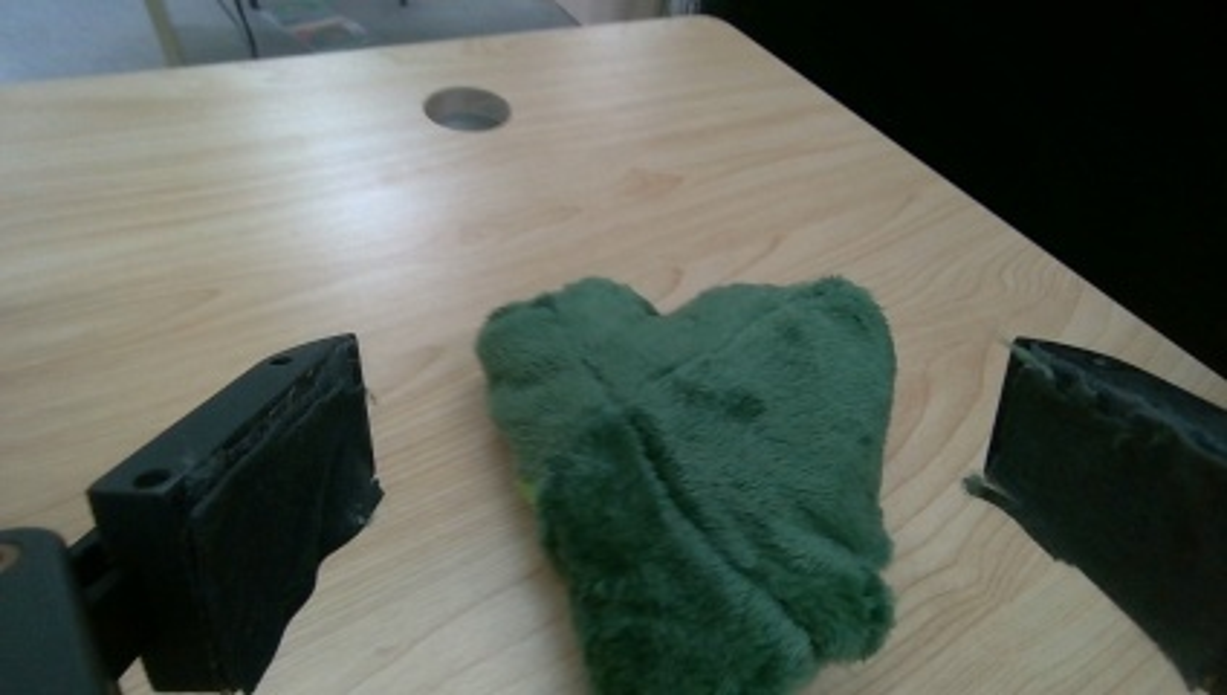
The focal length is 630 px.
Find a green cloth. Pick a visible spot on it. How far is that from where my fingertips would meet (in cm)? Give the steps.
Where the fingertips would meet: pixel (670, 383), depth ≈ 11.2 cm
Green cloth: pixel (693, 421), depth ≈ 16.4 cm
Ahead = object depth − fingertip depth = 16.4 − 11.2 = 5.2 cm
Right of the fingertips ≈ 1.1 cm
Down from the fingertips ≈ 1.3 cm
Distance = √(ahead² + right² + down²) = √(5.2² + 1.1² + 1.3²) = 5.5 cm
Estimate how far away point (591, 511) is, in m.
0.157
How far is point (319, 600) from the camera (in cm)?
17.6
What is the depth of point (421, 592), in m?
0.182
